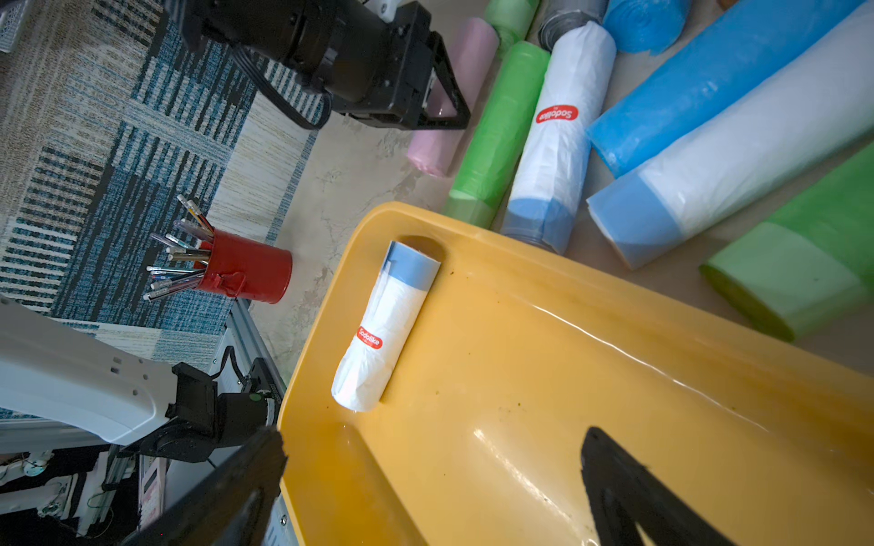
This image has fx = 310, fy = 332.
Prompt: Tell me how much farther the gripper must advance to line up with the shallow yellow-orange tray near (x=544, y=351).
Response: Roughly 10.7 centimeters.

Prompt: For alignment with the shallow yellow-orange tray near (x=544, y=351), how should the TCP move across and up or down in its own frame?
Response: Right by 7.8 centimeters, down by 5.5 centimeters.

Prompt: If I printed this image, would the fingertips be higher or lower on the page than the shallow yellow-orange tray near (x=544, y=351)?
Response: Lower.

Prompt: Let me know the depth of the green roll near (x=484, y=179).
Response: Roughly 25.1 centimeters.

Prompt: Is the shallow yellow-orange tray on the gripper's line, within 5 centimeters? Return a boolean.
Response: False

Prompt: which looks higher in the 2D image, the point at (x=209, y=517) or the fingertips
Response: The fingertips.

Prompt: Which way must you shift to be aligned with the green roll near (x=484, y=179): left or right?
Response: Right.

